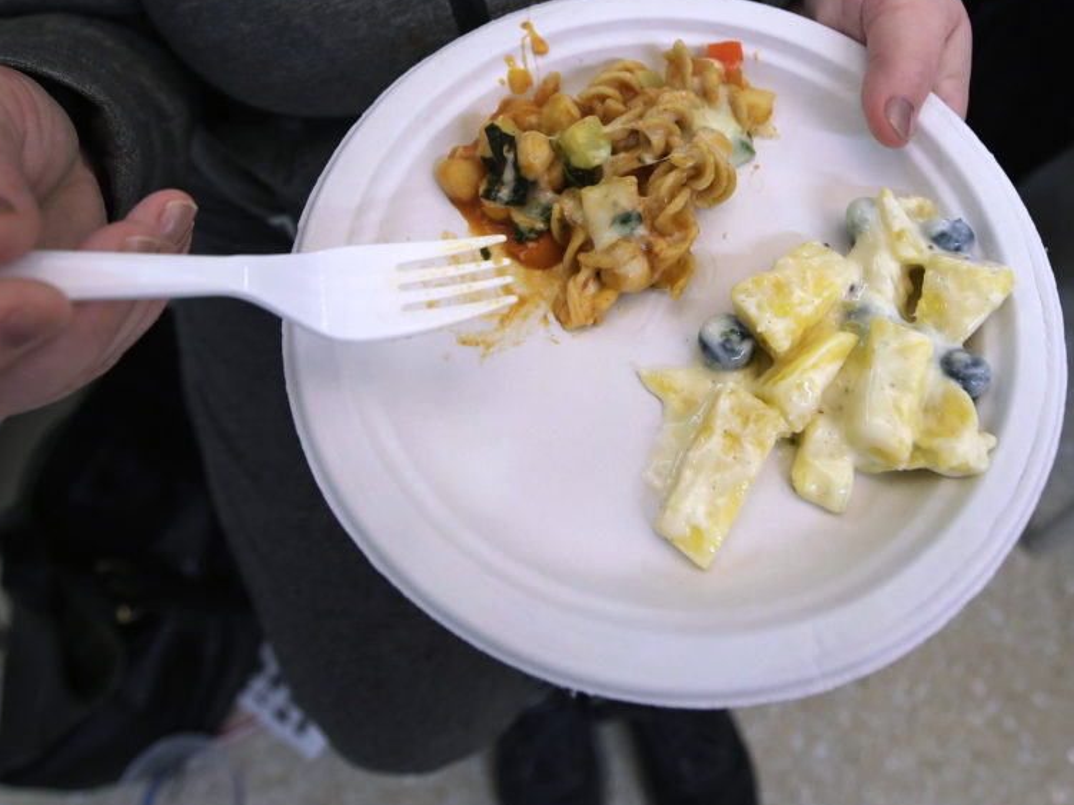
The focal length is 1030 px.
- Less than 80 centimetres from the camera: is that where point x=228, y=176 is?
- Yep.
- If you stretched a string from the pineapple chunk seen at x=717, y=472 straight to point x=481, y=428, how long would it be? Answer in cm.
- 6.5 centimetres.
- Compared with point x=509, y=521, is point x=782, y=105 closer to the camera?
- Nope.
- Has the white paper plate got more than 61 centimetres of space between it and the camera?
- Nope.
- Depth of the pineapple chunk seen at x=717, y=472 from the viewer? Answer in cm.
- 27.3 centimetres.
- Range to point x=481, y=428? Answer in cm.
- 28.9 centimetres.
